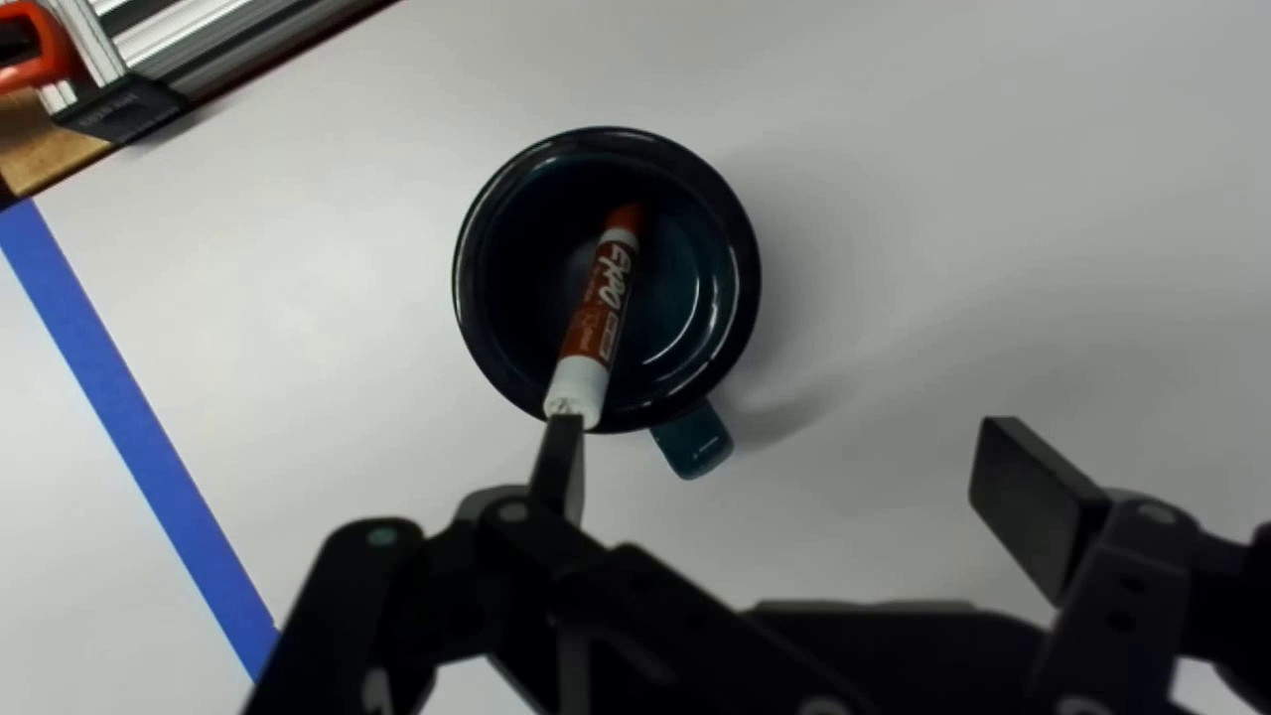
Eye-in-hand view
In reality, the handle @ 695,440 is 2.5 centimetres wide.
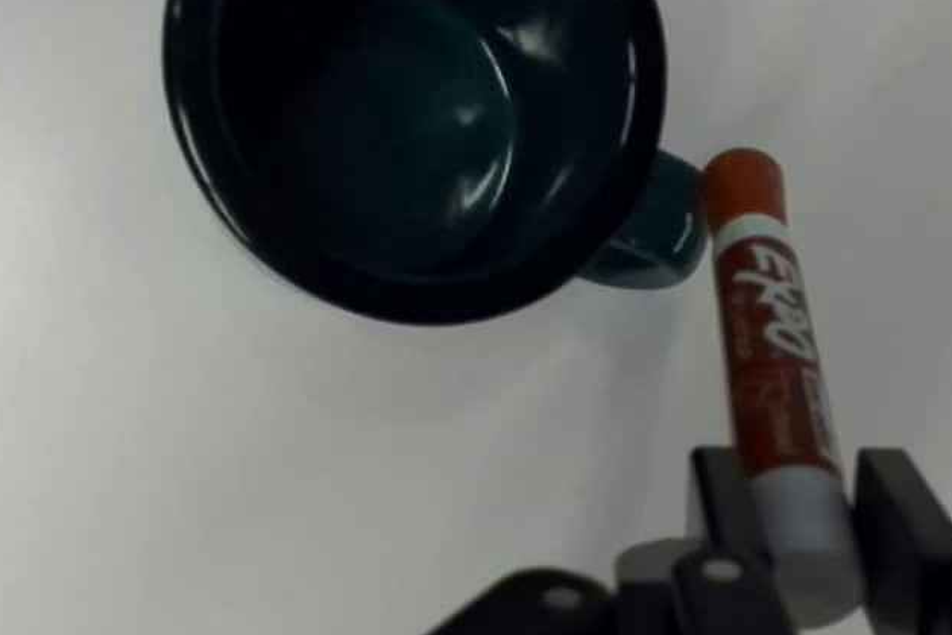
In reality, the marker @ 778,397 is 1.6 centimetres wide.
